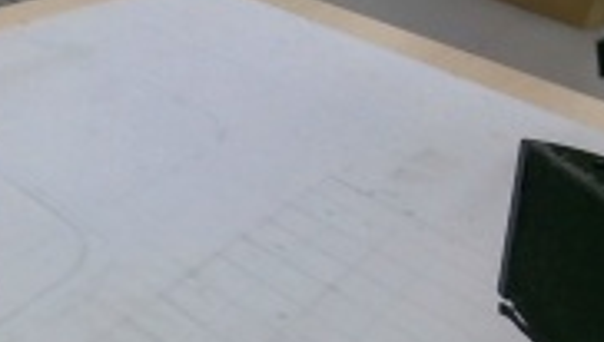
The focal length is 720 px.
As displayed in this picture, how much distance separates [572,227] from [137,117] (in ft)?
1.161

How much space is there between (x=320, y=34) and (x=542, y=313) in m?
0.498

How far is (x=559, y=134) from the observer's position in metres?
0.502

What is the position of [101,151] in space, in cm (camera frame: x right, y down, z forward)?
(-10.9, -1.1, 37.9)

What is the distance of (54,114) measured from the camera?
402mm

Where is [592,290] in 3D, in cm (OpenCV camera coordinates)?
(3.1, 1.3, 8.7)

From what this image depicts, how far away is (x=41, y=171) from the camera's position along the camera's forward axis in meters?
0.355

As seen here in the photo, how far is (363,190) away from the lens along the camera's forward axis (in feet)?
1.308

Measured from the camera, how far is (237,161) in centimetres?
40.0

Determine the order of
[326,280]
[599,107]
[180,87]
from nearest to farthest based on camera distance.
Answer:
1. [326,280]
2. [180,87]
3. [599,107]

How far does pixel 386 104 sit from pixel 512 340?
20.9 cm

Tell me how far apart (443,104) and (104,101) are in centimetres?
22.9

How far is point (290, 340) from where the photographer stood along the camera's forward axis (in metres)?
0.295

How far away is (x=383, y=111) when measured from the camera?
48.3 centimetres

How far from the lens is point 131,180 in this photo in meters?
0.363

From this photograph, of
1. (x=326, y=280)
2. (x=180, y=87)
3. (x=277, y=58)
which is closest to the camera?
(x=326, y=280)

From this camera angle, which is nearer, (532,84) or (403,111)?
(403,111)

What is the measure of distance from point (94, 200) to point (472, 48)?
2187 mm

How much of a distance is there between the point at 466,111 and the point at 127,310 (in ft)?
0.979

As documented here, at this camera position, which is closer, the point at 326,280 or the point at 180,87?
the point at 326,280

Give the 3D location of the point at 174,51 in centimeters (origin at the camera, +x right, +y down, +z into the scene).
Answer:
(-9.2, -8.5, 50.6)

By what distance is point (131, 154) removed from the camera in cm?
38.3

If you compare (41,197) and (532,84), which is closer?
(41,197)
